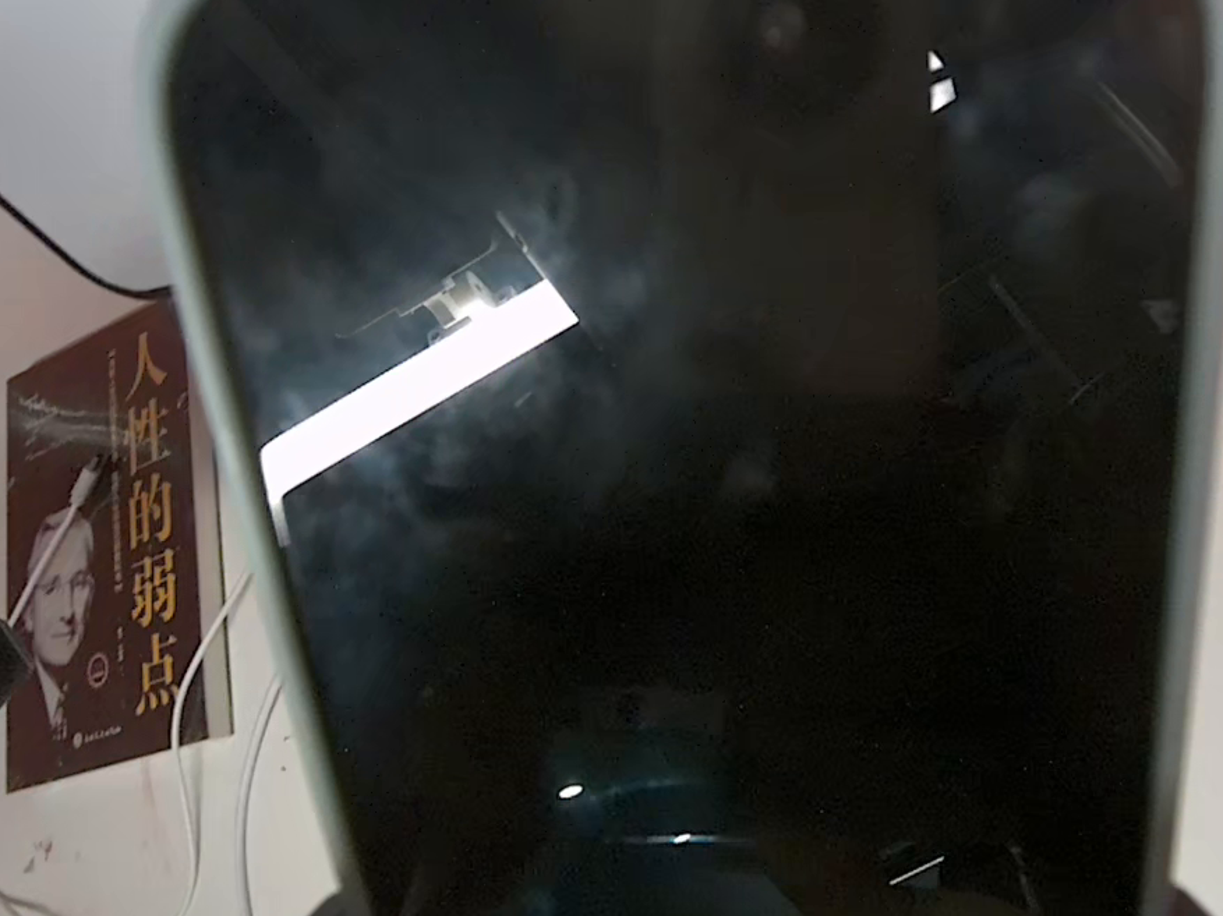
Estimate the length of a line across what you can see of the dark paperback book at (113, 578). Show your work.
Actual size ≈ 20.6 cm
Edge pixels: (113, 763), (115, 323)
Apparent size = √((115 − 113)² + (763 − 323)²) = 440 px
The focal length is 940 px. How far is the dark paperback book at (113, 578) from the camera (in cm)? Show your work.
Distance = focal length × actual size / apparent size = 940 × 20.6 / 440 = 44.0 cm
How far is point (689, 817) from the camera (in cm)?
8.1
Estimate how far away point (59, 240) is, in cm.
40.2
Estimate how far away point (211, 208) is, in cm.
6.5
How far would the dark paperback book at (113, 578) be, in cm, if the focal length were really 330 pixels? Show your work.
Distance = focal length × actual size / apparent size = 330 × 20.6 / 440 = 15.5 cm
